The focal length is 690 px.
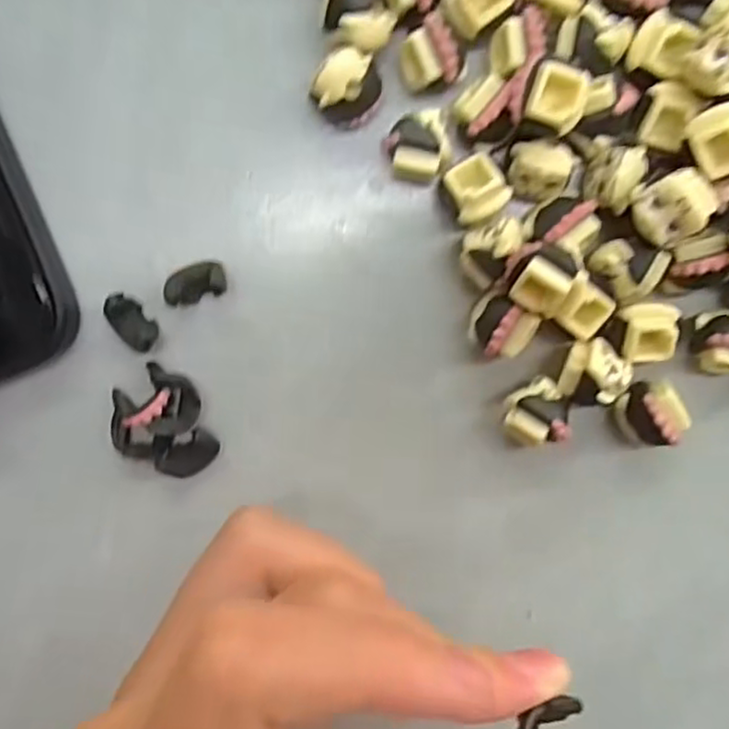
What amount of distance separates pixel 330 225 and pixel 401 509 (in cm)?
7.6

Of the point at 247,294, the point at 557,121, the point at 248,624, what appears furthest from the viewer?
the point at 247,294

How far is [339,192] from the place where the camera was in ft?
0.566

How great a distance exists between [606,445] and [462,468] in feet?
0.123

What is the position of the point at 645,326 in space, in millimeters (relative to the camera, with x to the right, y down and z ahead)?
(66, -9, 162)

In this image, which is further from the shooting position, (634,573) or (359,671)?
(634,573)

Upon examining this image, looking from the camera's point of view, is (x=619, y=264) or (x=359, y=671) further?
(x=619, y=264)

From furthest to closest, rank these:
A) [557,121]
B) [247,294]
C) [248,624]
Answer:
[247,294] → [557,121] → [248,624]

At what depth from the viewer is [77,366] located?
0.177m

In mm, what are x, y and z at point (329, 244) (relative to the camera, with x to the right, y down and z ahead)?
(-9, -30, 174)

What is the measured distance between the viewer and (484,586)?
0.603 ft

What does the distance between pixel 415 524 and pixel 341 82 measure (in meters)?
0.111

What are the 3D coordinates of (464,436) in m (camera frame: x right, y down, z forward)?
(0.026, 0.019, 0.179)

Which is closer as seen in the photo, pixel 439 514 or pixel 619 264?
pixel 619 264

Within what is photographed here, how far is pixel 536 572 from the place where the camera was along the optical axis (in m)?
0.182

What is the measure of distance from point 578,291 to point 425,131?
51mm

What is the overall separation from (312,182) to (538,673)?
0.121 m

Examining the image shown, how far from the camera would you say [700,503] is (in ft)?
0.589

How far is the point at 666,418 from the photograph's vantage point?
162 mm

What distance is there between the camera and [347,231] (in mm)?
174

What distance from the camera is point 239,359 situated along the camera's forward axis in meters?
0.179

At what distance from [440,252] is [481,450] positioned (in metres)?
0.052

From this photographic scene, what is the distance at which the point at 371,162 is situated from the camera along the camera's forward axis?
0.561ft
